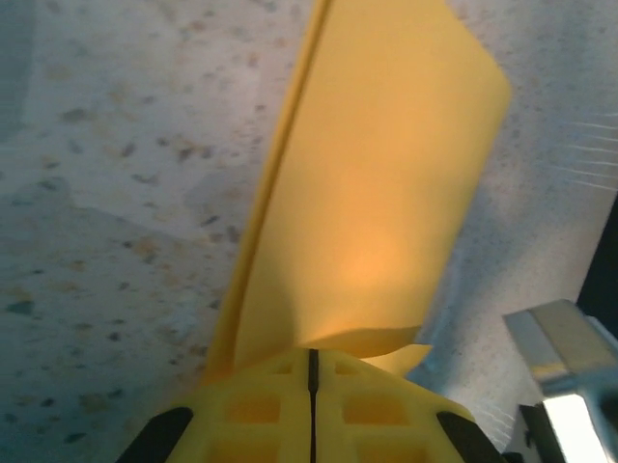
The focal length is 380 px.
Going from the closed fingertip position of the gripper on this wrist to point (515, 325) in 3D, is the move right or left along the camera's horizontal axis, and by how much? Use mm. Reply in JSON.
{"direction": "right", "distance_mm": 69}

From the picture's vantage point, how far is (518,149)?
0.179 meters

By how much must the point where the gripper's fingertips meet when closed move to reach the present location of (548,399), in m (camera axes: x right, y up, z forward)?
(0.067, -0.014, 0.013)

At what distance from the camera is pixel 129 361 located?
0.067 meters

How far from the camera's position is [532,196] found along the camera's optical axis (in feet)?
0.725

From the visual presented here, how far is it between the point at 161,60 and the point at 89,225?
0.027 meters

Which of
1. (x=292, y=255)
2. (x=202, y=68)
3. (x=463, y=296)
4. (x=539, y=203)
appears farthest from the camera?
(x=539, y=203)

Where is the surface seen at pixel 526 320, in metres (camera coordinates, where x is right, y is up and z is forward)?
(0.074, -0.031, 0.127)

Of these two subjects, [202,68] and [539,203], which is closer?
[202,68]

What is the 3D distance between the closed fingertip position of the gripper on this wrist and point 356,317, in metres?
0.028

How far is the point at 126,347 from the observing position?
66 millimetres

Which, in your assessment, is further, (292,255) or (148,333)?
(292,255)

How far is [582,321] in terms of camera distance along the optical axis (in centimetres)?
11.6

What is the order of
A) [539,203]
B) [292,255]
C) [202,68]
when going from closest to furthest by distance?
[202,68] < [292,255] < [539,203]

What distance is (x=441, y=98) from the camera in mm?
115

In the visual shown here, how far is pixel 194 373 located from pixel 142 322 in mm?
19

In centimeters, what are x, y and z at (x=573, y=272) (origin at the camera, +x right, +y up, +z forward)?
(31.4, -4.9, 44.3)

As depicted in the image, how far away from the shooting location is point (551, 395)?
10.4 cm

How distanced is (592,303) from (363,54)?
26.03 inches

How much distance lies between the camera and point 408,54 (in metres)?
0.097

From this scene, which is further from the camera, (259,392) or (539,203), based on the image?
(539,203)

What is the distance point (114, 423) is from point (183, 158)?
5.0 centimetres

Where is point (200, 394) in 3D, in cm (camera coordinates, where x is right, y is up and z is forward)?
(-2.0, -2.9, 6.8)

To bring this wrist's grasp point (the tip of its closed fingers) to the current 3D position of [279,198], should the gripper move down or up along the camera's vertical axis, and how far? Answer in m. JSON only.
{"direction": "up", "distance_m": 0.041}

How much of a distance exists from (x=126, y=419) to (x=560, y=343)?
0.386 feet

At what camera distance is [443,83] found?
0.113m
